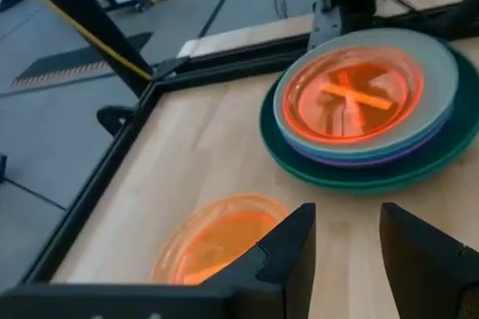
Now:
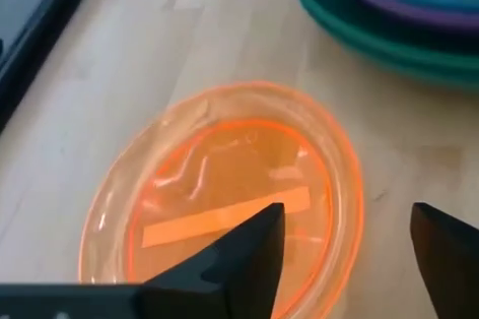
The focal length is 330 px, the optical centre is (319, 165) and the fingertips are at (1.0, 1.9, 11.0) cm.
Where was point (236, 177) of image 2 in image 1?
[240, 243]
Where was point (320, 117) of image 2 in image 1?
[282, 212]
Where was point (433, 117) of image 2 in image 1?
[337, 208]
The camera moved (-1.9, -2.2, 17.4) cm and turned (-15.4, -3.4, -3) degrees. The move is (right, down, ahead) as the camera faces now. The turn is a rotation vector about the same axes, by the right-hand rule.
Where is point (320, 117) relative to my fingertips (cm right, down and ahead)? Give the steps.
Same point in image 1: (282, 212)
Lens distortion: small
Without the rotation = (282, 212) rotated by (15.4, 3.4, 3) degrees = (302, 121)
Disparity in x = 302 − 320 = -18 px
Pixels from centre = 302 − 319 = -17 px
Depth = (focal length × move right − pixels from centre × move ahead) / disparity = (330 × (-1.9) − (-17) × 17.4) / (-18) = (-627 − (-295.8)) / (-18) = -331.2 / (-18) = 18.4 cm
Right of the camera = (x − centre x) × depth / focal length = (320 − 319) × 18.4 / 330 = 0.1 cm
Down from the camera = (y − centre y) × depth / focal length = (117 − 165) × 18.4 / 330 = -2.7 cm
Offset = (right, down, depth) − fingertips = (0.1, -2.7, 18.4) − (1.0, 1.9, 11.0) = (-0.9, -4.6, 7.4) cm
Would the fingertips close on that exact spot? no
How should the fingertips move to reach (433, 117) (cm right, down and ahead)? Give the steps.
Same point in image 1: (337, 208)
Lens distortion: small
Without the rotation = (337, 208) rotated by (15.4, 3.4, 3) degrees = (357, 120)
Disparity in x = 357 − 433 = -76 px
Pixels from centre = 357 − 319 = 38 px
Depth = (focal length × move right − pixels from centre × move ahead) / disparity = (330 × (-1.9) − 38 × 17.4) / (-76) = (-627 − 661.2) / (-76) = -1288.2 / (-76) = 16.9 cm
Right of the camera = (x − centre x) × depth / focal length = (433 − 319) × 16.9 / 330 = 5.8 cm
Down from the camera = (y − centre y) × depth / focal length = (117 − 165) × 16.9 / 330 = -2.5 cm
Offset = (right, down, depth) − fingertips = (5.8, -2.5, 16.9) − (1.0, 1.9, 11.0) = (4.8, -4.4, 5.9) cm
Would the fingertips close on that exact spot? no
